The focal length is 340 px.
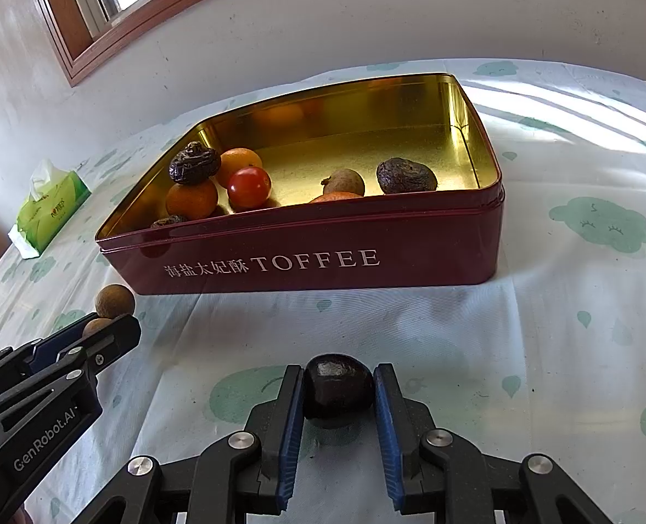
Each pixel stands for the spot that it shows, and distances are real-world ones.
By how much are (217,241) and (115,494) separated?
12.1 centimetres

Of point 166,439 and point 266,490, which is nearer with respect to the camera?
point 266,490

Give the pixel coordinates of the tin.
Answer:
[319, 260]

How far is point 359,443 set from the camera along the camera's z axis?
0.360 ft

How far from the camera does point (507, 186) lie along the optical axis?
0.186 metres

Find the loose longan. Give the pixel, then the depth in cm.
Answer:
(114, 300), 16.3 cm

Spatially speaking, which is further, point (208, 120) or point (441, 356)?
point (208, 120)

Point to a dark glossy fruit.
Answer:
(338, 386)

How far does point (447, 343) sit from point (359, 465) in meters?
0.059

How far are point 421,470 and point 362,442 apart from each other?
0.157 feet

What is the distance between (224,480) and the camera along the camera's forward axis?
6.1 centimetres

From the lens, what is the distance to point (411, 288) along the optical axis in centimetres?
15.3

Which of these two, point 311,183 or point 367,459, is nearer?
point 367,459

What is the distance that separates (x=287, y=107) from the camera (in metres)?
0.277

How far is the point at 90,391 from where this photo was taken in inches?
3.74

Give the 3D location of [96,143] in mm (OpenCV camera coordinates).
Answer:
(-710, -385, 841)

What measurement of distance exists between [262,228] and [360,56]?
0.549 meters

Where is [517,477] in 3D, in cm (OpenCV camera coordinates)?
(4.7, 5.1, 5.9)

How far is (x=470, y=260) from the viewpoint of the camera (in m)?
0.134

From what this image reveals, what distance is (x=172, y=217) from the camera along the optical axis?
0.713 feet
